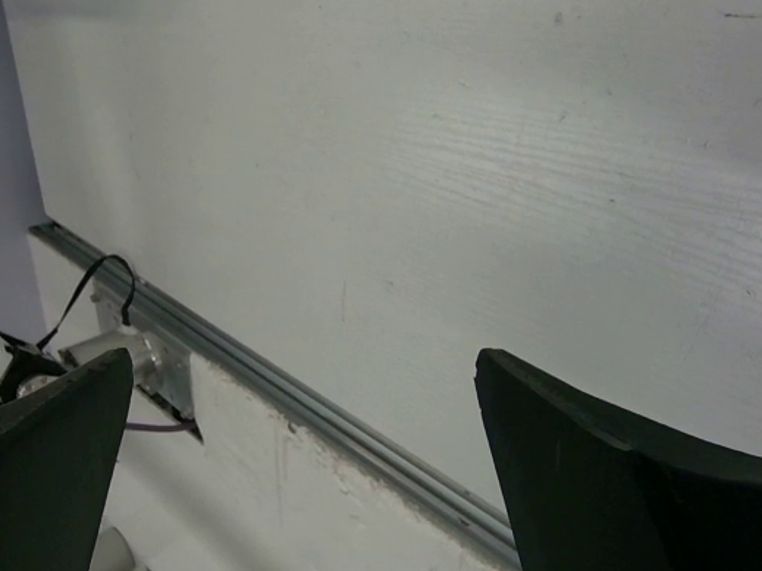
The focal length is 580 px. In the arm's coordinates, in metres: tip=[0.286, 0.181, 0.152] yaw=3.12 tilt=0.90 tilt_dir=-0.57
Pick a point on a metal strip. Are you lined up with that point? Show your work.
Metal strip: at (426, 488)
Spot straight below the gripper: (574, 219)
Offset right in the image ≈ -0.062 m
Offset up in the image ≈ -0.201 m
Image right, in the arm's axes = (cos(yaw), sin(yaw)) = (cos(3.12), sin(3.12)) = (-1.000, 0.022)
Image up, in the arm's axes = (-sin(yaw), cos(yaw)) = (-0.022, -1.000)
Move = offset right × image right + offset up × image up = -0.062 × (-1.000, 0.022) + (-0.201) × (-0.022, -1.000) = (0.066, 0.200) m
Target = tip + move = (0.286, 0.181) + (0.066, 0.200) = (0.352, 0.381) m
Length of the move = √(0.066² + 0.200²) = 0.211 m
Lined up (within 0.02 m)? 0.211 ≥ 0.02, so no
